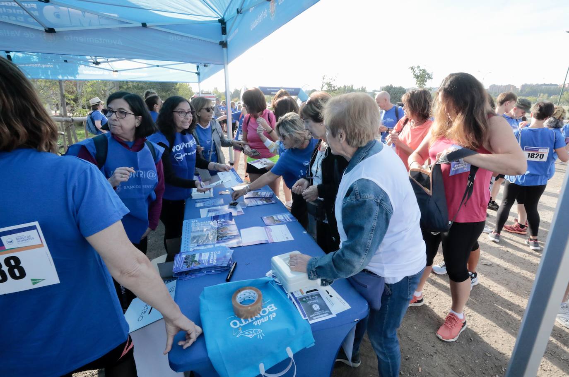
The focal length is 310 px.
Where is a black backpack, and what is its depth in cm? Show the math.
Pixel: (436, 192)
Opposite edges: (425, 230), (454, 150)
Span in pixels = sqrt((454 - 425)^2 + (230 - 150)^2) = 85 px
Actual span ≈ 43.3 cm
Depth = focal length * actual span / span in pixels = 310 * 43.3 / 85 = 157.9 cm
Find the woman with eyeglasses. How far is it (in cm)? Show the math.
Pixel: (128, 168)
Opposite edges: (118, 91), (127, 308)
Span in pixels = sqrt((127 - 118)^2 + (308 - 91)^2) = 217 px
Actual span ≈ 119.1 cm
Depth = focal length * actual span / span in pixels = 310 * 119.1 / 217 = 170.1 cm
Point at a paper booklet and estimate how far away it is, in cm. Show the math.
Pixel: (202, 262)
Opposite edges: (172, 269), (231, 255)
Span in pixels = sqrt((231 - 172)^2 + (269 - 255)^2) = 61 px
Actual span ≈ 27.5 cm
Depth = focal length * actual span / span in pixels = 310 * 27.5 / 61 = 139.8 cm
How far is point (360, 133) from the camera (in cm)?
113.9
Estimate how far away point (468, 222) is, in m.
1.649
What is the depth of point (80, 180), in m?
0.882
